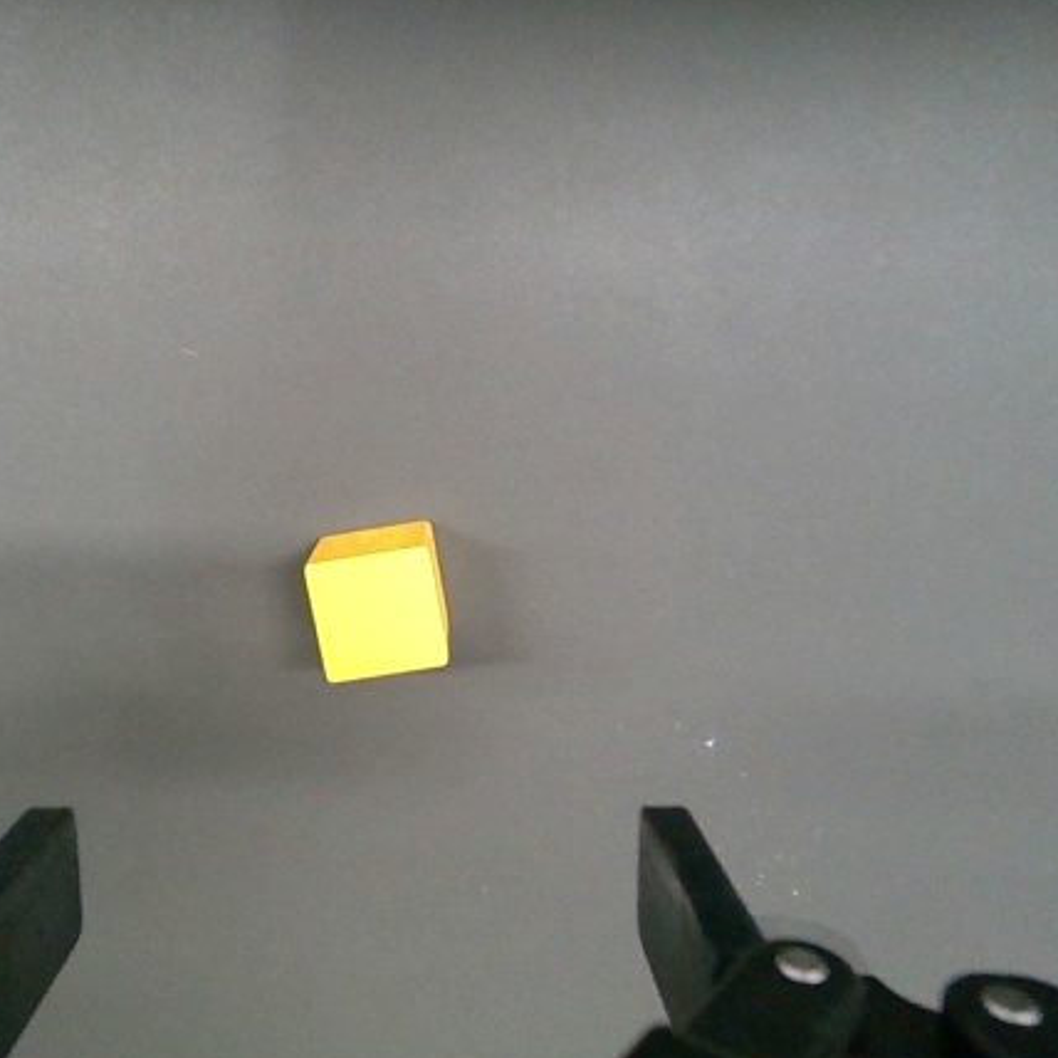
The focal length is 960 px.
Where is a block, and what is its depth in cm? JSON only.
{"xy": [376, 592], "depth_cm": 37.3}
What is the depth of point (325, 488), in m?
0.418
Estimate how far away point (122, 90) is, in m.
0.392
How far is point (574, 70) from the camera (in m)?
0.385
